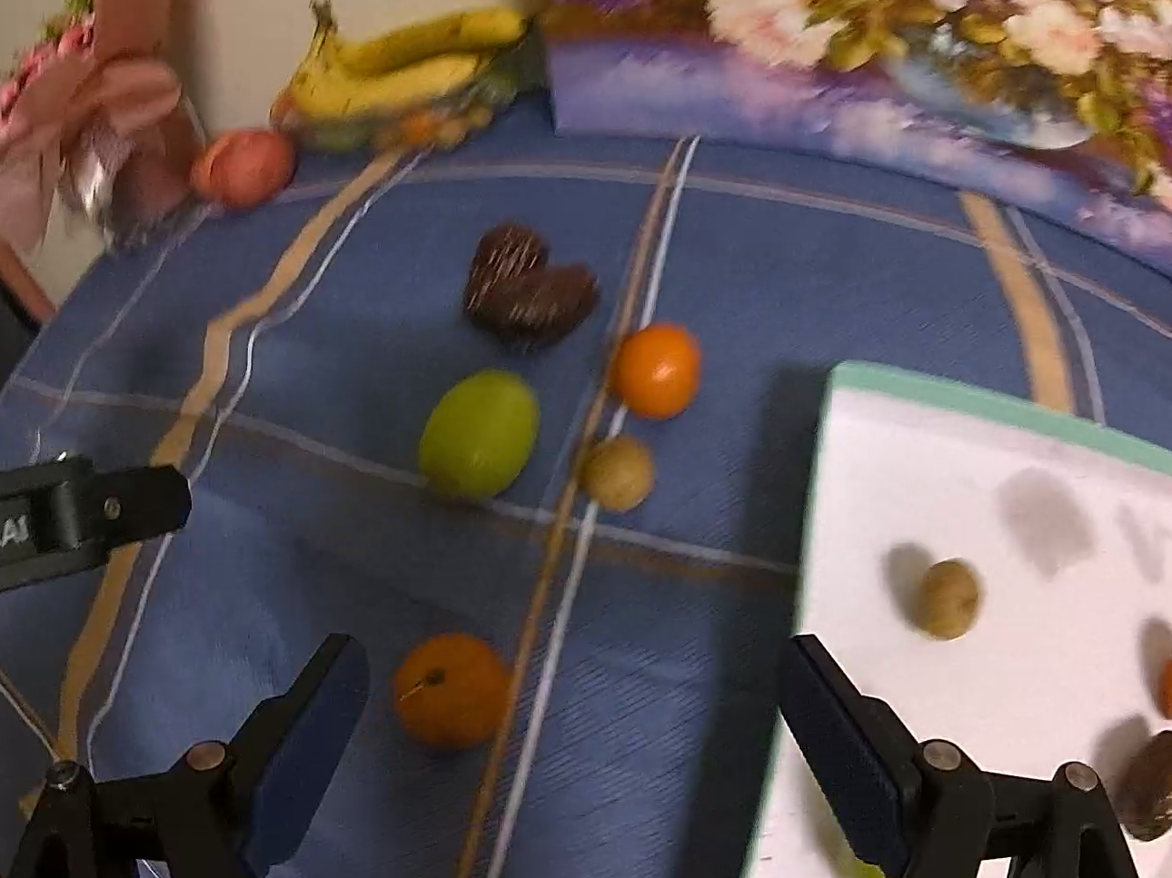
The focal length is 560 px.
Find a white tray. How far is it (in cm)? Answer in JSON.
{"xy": [1026, 410], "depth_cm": 16.2}
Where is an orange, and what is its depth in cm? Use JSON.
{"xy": [451, 689], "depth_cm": 15.0}
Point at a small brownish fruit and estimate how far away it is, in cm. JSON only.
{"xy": [617, 471], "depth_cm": 18.5}
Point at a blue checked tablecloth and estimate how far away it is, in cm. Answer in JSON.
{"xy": [352, 592], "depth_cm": 19.6}
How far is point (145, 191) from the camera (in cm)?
36.0
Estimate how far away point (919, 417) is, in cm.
18.4
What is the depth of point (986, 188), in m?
0.262
